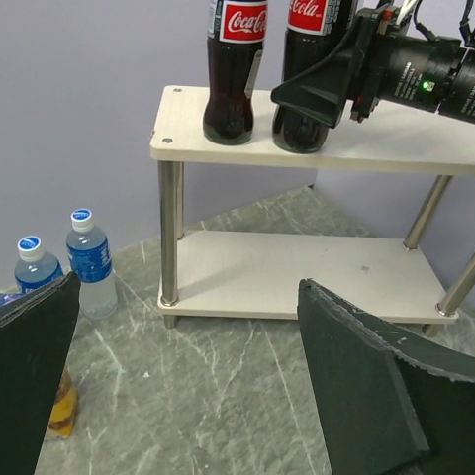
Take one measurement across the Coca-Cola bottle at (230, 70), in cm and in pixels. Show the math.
Actual size ≈ 5.0 cm
Endpoints: (209, 69), (256, 73)
Apparent size = √((256 - 209)² + (73 - 69)²) = 47 px
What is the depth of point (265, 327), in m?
0.683
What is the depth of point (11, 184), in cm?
62.3
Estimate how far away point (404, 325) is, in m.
0.697
